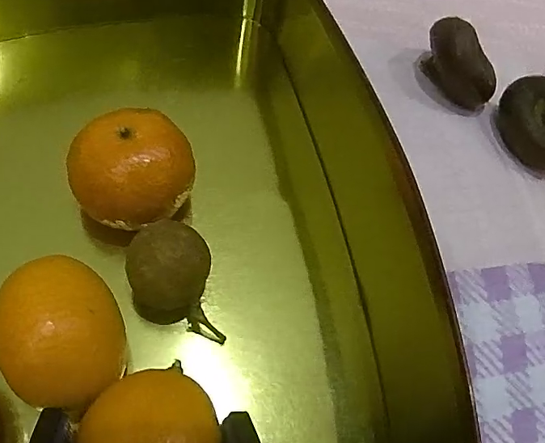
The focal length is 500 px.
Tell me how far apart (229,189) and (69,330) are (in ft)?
0.259

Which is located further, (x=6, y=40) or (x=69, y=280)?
(x=6, y=40)

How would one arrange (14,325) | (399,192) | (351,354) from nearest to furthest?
(14,325) < (399,192) < (351,354)

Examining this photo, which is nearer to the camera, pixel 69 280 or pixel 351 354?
pixel 69 280

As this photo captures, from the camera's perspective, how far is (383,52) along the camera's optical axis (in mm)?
227

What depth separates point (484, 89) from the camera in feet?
0.673

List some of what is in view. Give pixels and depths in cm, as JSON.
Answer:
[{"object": "gold tin", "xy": [335, 86], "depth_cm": 15.8}, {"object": "small brown fruit", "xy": [169, 273], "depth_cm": 13.0}]

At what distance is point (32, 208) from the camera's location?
152mm

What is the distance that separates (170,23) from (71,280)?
0.142m

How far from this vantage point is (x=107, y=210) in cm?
13.9

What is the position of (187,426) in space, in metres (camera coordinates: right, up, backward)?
(-0.016, -0.041, -0.093)

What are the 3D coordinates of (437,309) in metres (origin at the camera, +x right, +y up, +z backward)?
(0.040, -0.019, -0.112)

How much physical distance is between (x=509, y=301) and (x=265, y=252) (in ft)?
0.312

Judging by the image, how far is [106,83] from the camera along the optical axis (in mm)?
185

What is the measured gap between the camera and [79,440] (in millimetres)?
93

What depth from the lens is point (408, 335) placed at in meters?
0.127

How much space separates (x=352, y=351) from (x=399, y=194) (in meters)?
0.052

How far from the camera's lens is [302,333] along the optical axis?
0.488 ft
